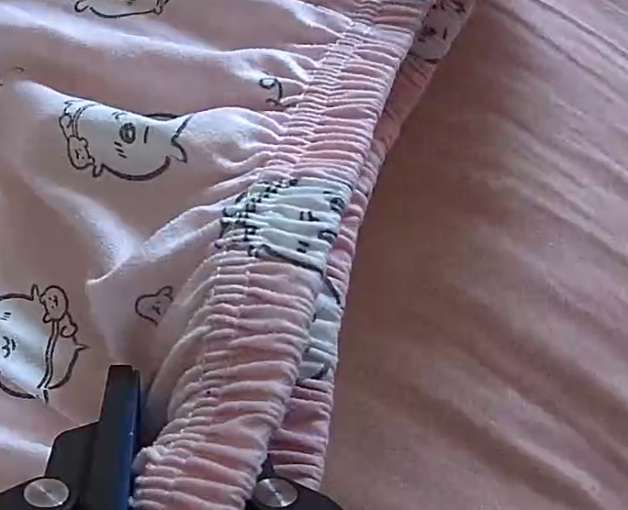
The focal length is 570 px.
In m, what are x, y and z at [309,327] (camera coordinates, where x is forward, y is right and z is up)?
(0.098, -0.001, -0.012)

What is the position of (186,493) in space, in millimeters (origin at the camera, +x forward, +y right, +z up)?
(78, -17, -36)

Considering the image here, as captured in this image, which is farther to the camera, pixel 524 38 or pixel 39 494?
pixel 524 38

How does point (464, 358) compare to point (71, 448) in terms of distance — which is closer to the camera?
point (71, 448)

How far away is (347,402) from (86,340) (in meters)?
0.07

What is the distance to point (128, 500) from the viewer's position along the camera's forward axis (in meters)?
0.08

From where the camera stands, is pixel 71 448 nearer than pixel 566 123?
Yes

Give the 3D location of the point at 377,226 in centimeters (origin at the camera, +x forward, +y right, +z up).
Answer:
(15.1, 1.7, 0.8)

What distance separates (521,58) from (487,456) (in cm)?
11.5

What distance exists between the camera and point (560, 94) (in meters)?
0.16

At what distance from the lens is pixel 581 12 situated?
16.9 centimetres

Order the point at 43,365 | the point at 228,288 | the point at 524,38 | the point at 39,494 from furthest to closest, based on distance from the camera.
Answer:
the point at 524,38 → the point at 43,365 → the point at 228,288 → the point at 39,494

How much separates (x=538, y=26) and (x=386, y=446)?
0.447 feet

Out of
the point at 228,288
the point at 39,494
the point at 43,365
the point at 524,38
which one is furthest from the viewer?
the point at 524,38

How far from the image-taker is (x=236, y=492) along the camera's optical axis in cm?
7.9

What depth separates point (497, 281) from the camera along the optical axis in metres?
0.15

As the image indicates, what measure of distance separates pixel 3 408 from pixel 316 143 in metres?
0.10

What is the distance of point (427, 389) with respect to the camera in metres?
0.14

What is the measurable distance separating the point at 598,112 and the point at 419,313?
8.6 centimetres

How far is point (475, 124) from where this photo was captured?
0.16 meters

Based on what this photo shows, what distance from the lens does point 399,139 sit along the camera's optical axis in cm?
15.8

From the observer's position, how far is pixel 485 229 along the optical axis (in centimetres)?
15.1

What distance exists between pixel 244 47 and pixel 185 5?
0.088 feet
